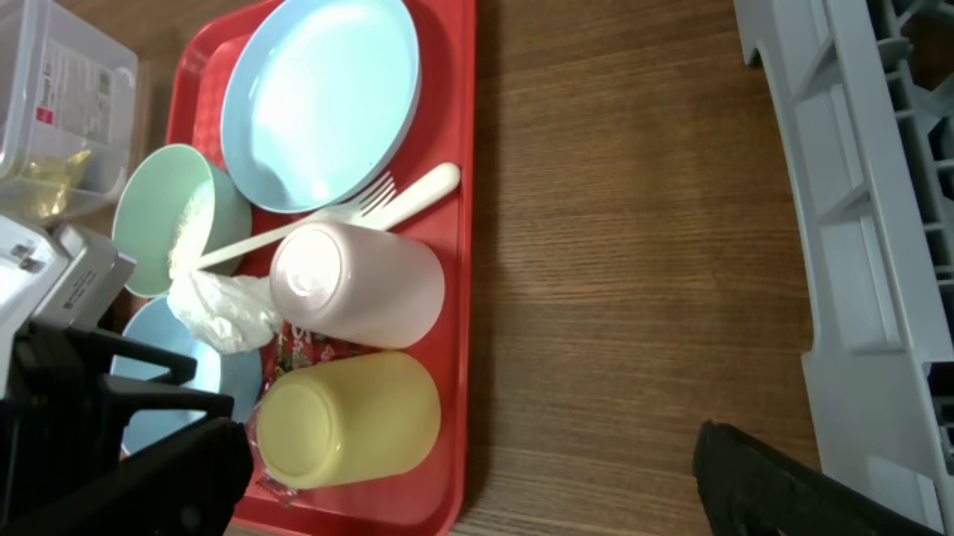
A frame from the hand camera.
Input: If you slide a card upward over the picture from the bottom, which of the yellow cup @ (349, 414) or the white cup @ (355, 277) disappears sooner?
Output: The yellow cup
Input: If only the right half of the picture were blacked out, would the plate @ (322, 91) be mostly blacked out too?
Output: No
